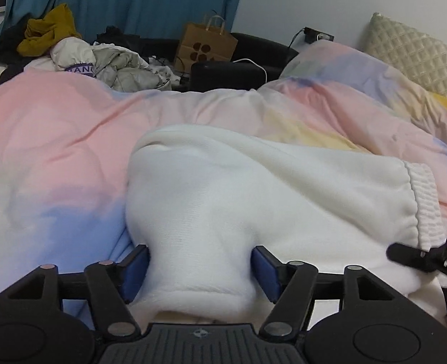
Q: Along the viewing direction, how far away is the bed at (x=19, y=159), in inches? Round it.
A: Close to 8 inches.
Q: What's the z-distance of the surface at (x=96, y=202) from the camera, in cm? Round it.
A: Roughly 21 centimetres from the viewpoint.
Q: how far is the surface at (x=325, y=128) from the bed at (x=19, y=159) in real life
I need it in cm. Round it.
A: My estimate is 54 centimetres.
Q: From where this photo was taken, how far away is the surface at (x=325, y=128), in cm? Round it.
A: 54 centimetres, roughly.
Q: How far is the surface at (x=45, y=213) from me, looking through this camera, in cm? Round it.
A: Maybe 18 centimetres.
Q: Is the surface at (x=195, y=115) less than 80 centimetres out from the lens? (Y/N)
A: Y
